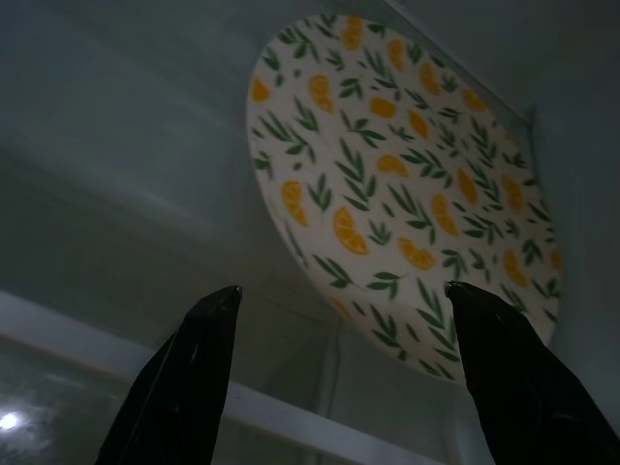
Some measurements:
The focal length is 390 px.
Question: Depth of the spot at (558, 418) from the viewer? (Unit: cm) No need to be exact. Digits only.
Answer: 6

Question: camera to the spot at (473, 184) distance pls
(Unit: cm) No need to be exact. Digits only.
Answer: 23

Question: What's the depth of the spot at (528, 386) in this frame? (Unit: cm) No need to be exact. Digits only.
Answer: 7

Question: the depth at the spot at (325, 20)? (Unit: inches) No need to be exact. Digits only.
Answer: 9

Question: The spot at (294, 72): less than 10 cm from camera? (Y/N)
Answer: N

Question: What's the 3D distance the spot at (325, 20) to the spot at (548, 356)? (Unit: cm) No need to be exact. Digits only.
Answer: 21

